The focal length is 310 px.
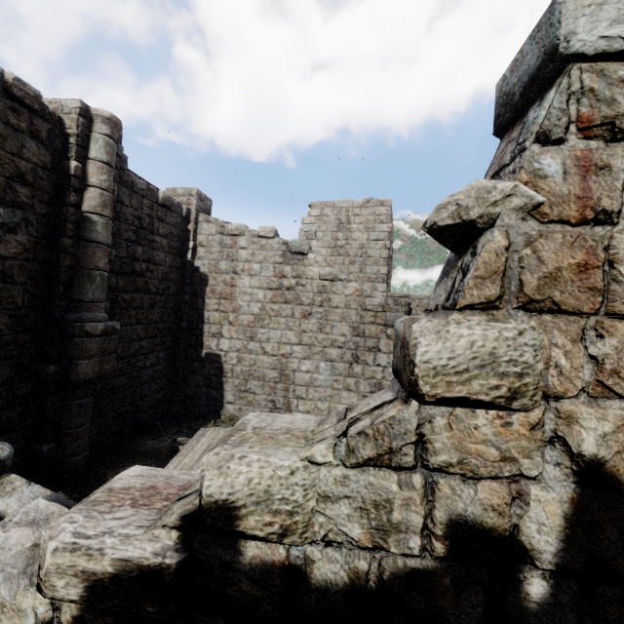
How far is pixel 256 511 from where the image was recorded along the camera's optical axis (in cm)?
180

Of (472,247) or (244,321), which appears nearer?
(472,247)

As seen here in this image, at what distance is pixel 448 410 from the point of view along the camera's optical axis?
5.76 feet

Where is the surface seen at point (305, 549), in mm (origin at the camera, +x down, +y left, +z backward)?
(1381, 37, -1814)

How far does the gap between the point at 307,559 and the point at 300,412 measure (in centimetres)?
953

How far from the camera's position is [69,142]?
6656 mm

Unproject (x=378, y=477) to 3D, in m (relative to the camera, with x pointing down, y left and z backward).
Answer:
(0.95, -0.38, -1.79)

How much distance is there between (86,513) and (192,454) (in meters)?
5.21

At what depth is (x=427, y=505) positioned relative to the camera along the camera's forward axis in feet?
5.76

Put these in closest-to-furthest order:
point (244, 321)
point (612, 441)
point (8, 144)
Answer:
1. point (612, 441)
2. point (8, 144)
3. point (244, 321)

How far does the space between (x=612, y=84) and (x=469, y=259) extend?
1173mm

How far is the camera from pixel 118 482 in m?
2.45

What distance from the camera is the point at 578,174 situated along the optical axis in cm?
172

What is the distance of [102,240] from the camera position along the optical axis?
7113 mm

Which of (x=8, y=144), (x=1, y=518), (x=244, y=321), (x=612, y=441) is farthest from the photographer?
(x=244, y=321)

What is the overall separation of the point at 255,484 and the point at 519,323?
1.75 m

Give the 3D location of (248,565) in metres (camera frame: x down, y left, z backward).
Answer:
(1.50, 0.38, -1.84)

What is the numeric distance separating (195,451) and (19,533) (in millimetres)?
5133

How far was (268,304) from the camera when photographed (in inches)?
446

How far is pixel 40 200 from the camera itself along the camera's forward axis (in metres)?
6.28

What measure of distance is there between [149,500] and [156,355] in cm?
905

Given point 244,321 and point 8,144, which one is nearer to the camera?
point 8,144
